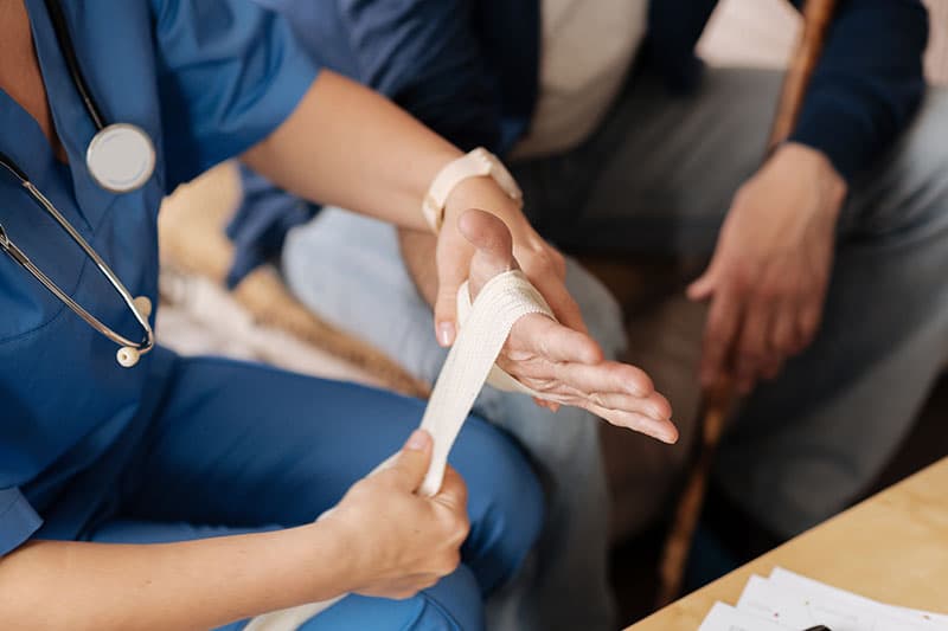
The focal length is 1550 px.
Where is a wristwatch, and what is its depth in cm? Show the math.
Pixel: (462, 173)
Endpoints: (422, 204), (503, 165)
Apparent span = √((503 - 422)² + (204 - 165)²) = 90 px
True span ≈ 6.3 cm
Depth = focal length · true span / apparent span = 1550 · 6.3 / 90 = 108.5 cm
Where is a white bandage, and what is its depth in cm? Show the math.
Pixel: (455, 391)
Endpoints: (292, 629), (526, 281)
Apparent span = √((526 - 292)² + (629 - 281)²) = 419 px
True span ≈ 25.5 cm
Depth = focal length · true span / apparent span = 1550 · 25.5 / 419 = 94.3 cm
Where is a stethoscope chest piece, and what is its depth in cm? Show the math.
Pixel: (121, 158)
Endpoints: (100, 185), (141, 129)
Apparent span = √((141 - 100)² + (185 - 129)²) = 69 px
True span ≈ 4.4 cm
Depth = focal length · true span / apparent span = 1550 · 4.4 / 69 = 98.8 cm
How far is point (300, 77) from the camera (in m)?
1.118
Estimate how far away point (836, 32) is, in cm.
144.5
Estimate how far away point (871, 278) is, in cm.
147.3
